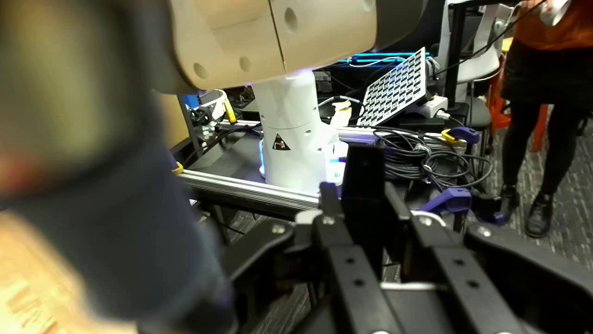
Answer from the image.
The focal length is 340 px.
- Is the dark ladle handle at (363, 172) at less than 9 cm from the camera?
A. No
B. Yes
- A.
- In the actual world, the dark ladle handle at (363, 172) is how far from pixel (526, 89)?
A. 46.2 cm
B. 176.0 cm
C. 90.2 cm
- B.
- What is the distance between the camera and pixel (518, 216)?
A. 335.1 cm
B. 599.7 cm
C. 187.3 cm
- C.
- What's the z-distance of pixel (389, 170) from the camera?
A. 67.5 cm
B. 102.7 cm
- A.
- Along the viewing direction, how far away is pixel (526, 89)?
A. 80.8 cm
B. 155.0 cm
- B.
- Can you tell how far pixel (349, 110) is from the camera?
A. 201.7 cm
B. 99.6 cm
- B.
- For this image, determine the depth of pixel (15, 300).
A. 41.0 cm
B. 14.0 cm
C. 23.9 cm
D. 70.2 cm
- A.
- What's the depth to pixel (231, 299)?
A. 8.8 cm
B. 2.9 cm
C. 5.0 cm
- A.
